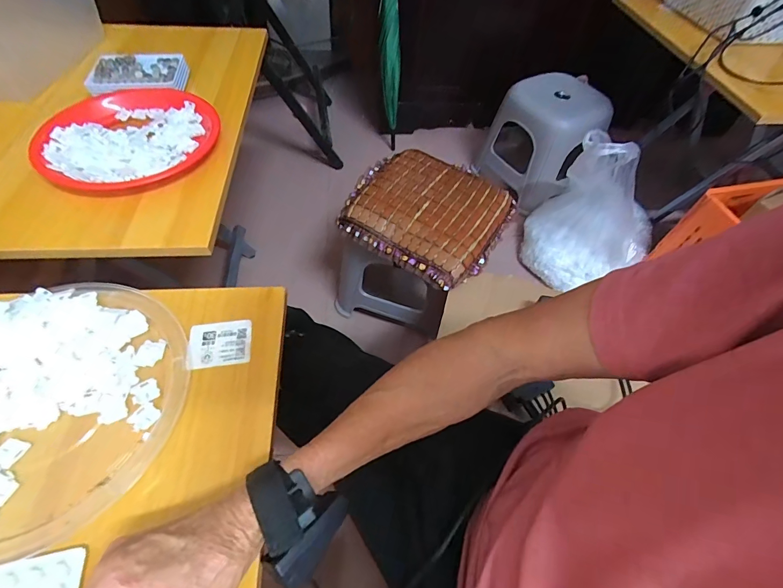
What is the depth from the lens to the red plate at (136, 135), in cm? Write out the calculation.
Edges: (28, 159), (220, 121)
Actual size across the line of sight ≈ 27.1 cm
Size in pixels = √((220 - 28)² + (159 - 121)²) = 196 px
Focal length ≈ 380 px
Distance from the camera = focal length · actual size / size in pixels = 380 · 27.1 / 196 = 52.5 cm
